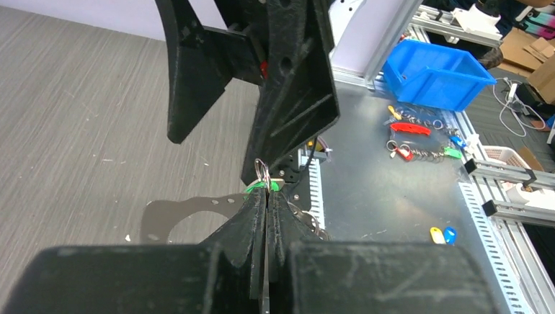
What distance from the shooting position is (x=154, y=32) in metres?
0.780

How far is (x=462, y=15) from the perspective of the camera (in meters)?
1.270

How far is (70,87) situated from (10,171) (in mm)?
211

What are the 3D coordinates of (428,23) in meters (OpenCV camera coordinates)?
(0.579, -0.513, 1.197)

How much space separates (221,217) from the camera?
0.526 m

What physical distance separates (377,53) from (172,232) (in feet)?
2.256

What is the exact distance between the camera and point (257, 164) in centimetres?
18.8

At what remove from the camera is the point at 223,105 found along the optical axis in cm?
68.9

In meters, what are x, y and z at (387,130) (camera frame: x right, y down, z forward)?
(0.270, -0.065, 0.773)

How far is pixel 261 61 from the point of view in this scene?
229mm

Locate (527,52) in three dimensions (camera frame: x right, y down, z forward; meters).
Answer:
(2.863, -1.196, 3.599)

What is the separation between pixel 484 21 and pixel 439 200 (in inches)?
39.04

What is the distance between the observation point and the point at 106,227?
46.9cm

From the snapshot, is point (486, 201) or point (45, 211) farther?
point (486, 201)

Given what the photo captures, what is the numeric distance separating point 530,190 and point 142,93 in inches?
36.78

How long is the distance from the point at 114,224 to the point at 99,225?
21 millimetres

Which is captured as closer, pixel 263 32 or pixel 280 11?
pixel 280 11

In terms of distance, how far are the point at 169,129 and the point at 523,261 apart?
732 millimetres

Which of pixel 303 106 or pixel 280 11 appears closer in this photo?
pixel 280 11

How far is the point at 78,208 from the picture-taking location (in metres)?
0.475

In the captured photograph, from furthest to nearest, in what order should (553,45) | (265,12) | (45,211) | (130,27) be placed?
(553,45), (130,27), (45,211), (265,12)

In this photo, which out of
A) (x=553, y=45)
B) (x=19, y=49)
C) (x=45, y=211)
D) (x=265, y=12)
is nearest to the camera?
(x=265, y=12)

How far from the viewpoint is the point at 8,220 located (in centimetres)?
43.9
